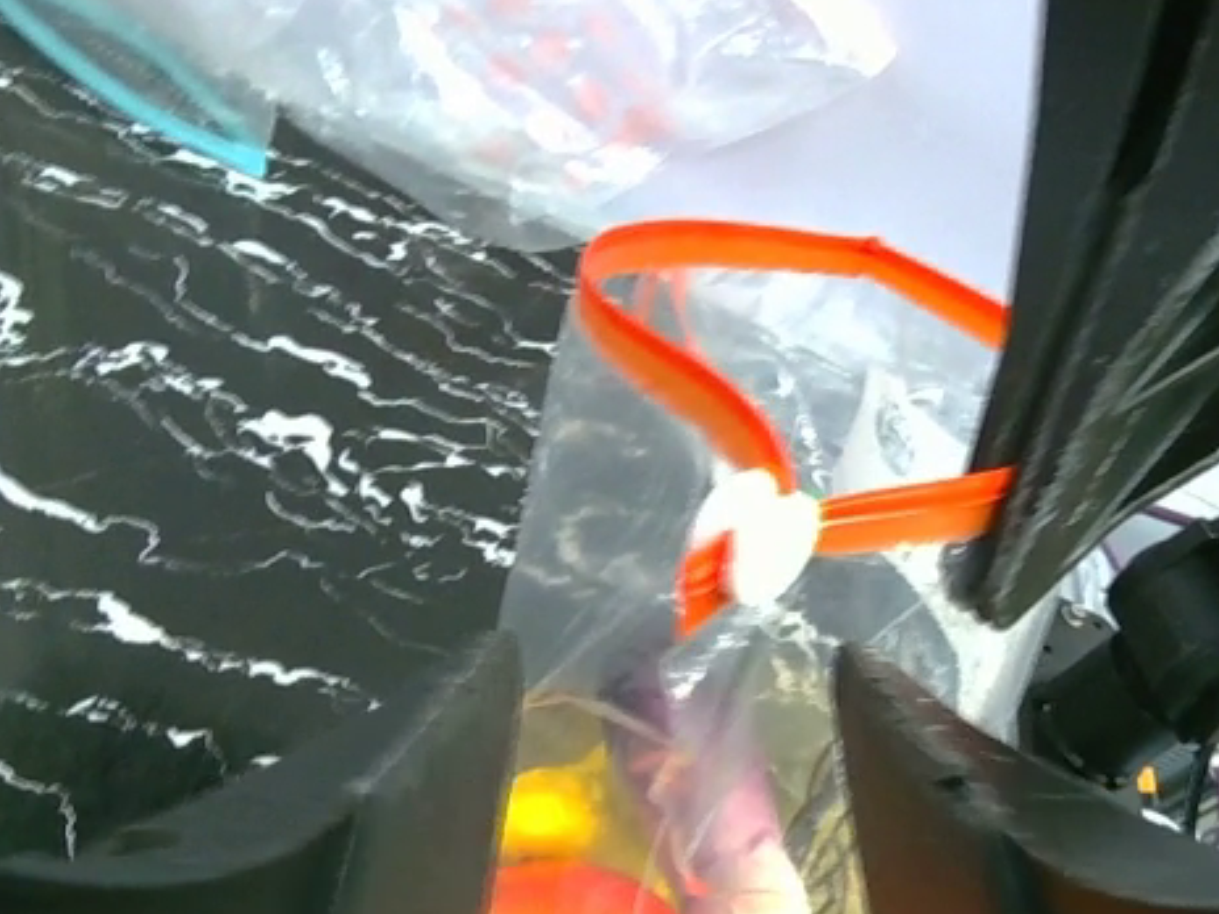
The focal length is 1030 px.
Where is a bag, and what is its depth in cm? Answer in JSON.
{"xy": [508, 56], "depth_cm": 62.1}
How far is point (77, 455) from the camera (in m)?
0.425
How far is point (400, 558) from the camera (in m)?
0.461
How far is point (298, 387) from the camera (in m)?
0.498
